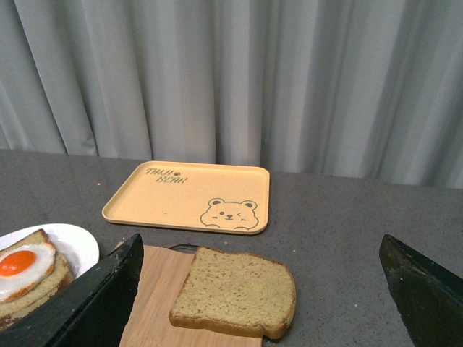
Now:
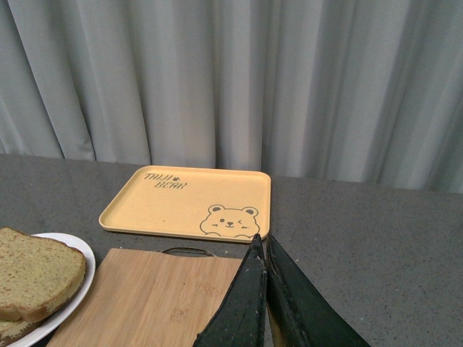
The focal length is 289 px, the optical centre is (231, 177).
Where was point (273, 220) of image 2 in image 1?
[272, 213]
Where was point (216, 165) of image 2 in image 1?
[216, 161]
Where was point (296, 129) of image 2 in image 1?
[295, 125]
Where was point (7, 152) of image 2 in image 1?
[11, 147]
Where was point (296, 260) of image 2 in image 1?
[294, 251]
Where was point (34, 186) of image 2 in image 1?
[38, 180]
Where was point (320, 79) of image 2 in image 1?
[317, 76]
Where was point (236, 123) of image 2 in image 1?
[235, 119]
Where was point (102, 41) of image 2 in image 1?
[105, 38]
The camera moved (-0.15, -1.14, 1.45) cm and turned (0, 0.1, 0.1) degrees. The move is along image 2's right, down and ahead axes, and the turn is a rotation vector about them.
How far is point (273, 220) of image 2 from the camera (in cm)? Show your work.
Same point in image 1: (272, 213)
Lens distortion: small
Without the rotation = (272, 213) rotated by (0, -0.1, -0.1) degrees = (272, 213)
Shift in y = 213 - 220 = -7 px, too small to triangulate
Depth ~ 53.9 cm
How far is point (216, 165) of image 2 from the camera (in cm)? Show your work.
Same point in image 1: (216, 161)
Lens distortion: small
Without the rotation = (216, 161) rotated by (0, -0.1, -0.1) degrees = (215, 161)
Shift in y = 161 - 165 = -4 px, too small to triangulate
Depth ~ 72.5 cm
